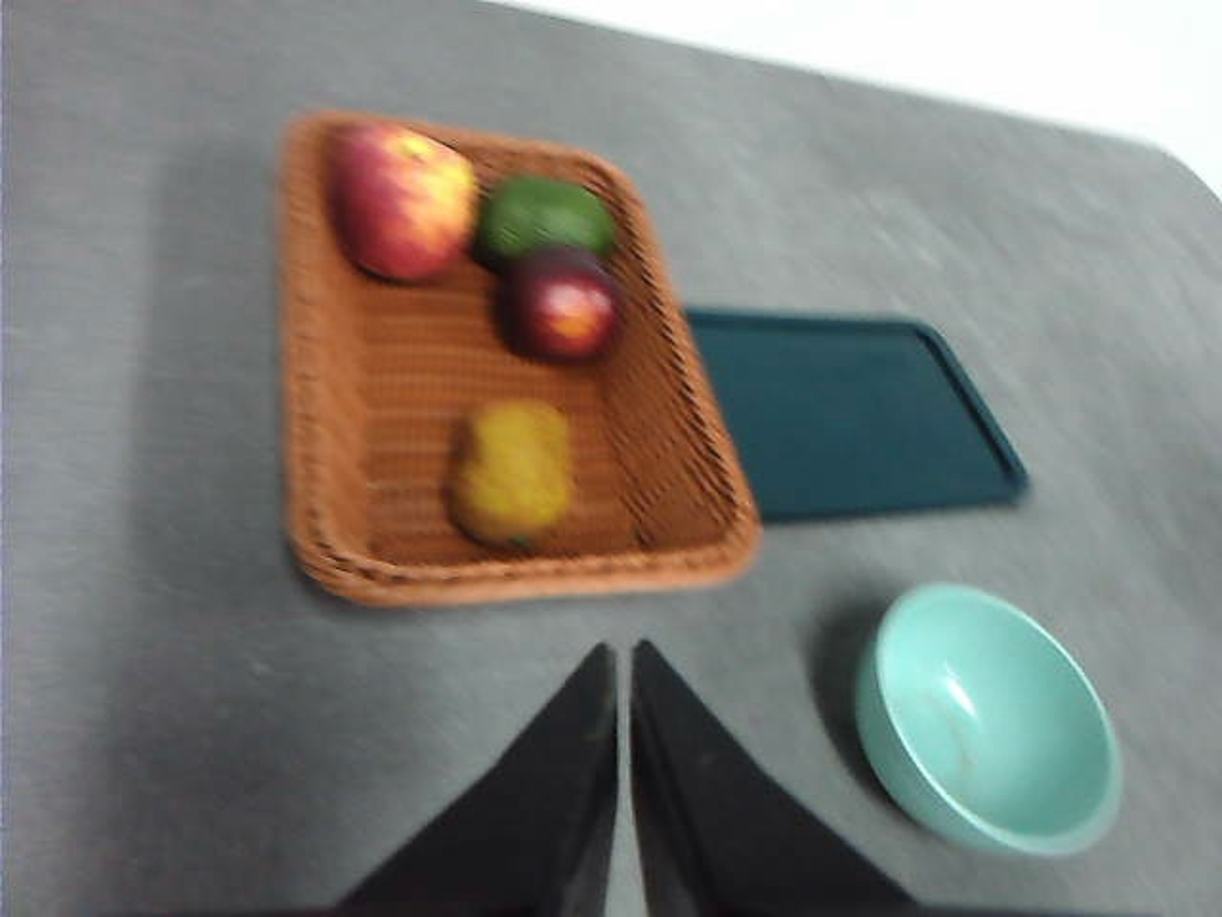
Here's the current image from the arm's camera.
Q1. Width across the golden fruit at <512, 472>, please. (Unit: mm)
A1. 51 mm

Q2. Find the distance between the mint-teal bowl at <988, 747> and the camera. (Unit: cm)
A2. 43.4 cm

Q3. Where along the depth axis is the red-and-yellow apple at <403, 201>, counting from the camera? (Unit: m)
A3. 0.431 m

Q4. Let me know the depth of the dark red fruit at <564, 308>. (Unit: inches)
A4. 17.3 in

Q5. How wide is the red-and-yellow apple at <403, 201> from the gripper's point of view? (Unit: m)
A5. 0.072 m

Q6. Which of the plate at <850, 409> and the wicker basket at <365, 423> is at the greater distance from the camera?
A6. The plate

